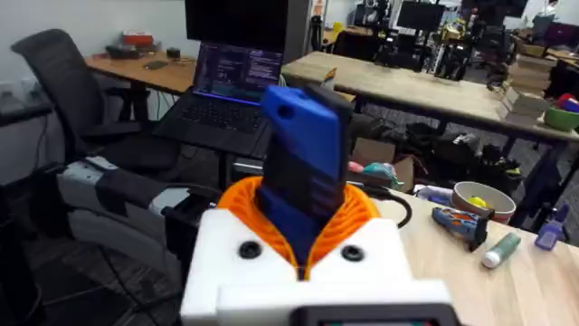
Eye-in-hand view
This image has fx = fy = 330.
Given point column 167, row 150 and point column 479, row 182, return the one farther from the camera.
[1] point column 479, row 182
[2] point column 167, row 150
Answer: [1]
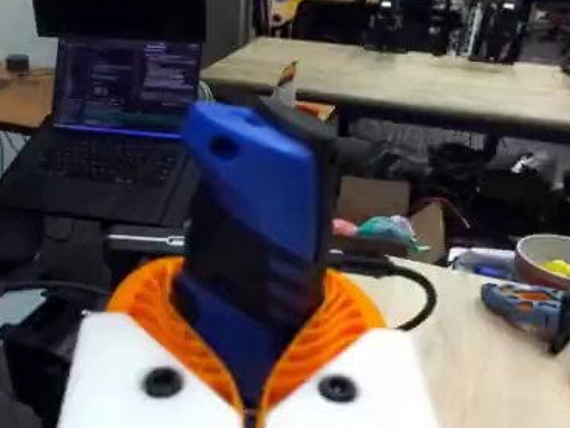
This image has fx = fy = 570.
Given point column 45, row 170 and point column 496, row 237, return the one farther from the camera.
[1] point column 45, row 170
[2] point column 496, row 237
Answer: [2]
